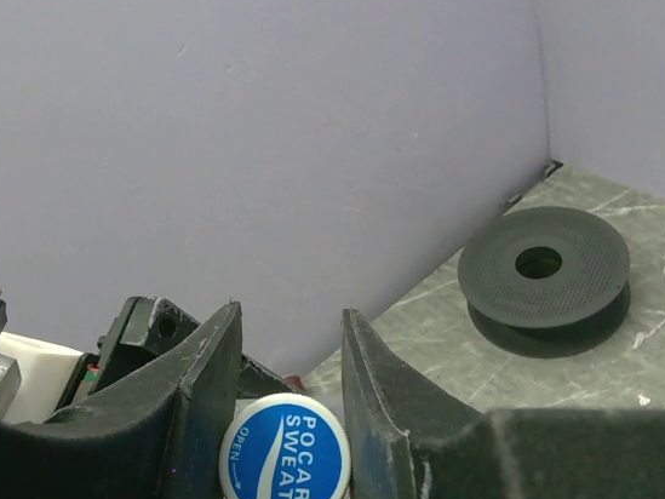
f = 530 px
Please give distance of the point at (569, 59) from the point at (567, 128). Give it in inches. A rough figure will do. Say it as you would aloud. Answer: Five inches
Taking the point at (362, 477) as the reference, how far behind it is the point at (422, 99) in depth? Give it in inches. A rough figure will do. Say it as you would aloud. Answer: Twenty-four inches
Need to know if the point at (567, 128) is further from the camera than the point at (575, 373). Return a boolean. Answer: True
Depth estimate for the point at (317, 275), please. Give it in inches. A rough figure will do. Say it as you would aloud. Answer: Twenty-nine inches
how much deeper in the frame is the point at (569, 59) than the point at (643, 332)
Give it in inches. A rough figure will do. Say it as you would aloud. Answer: Five inches
